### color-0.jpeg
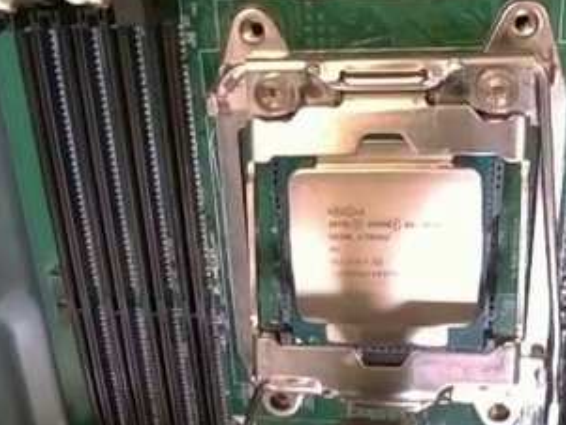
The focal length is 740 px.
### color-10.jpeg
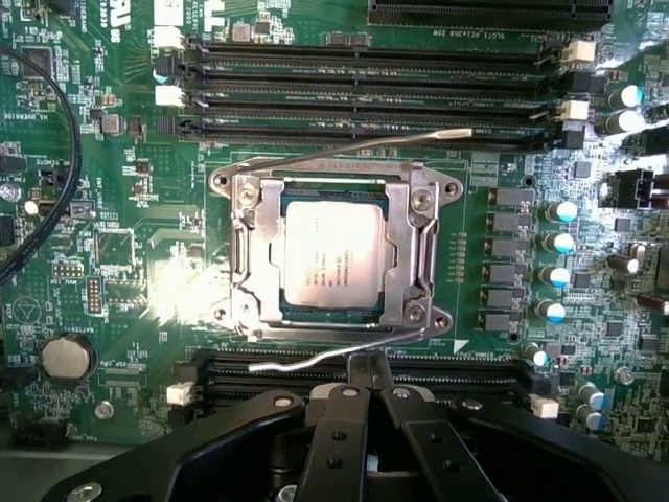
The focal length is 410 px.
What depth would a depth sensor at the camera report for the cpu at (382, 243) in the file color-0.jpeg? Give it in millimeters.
about 164 mm
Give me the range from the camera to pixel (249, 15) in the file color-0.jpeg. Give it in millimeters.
about 159 mm
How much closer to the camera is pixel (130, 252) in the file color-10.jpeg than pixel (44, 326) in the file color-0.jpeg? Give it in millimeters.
28 mm
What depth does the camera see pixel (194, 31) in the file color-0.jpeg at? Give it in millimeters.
about 164 mm
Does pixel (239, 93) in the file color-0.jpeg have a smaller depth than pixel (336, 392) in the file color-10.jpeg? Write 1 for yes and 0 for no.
0
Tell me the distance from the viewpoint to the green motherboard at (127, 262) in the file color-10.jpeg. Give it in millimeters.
about 172 mm
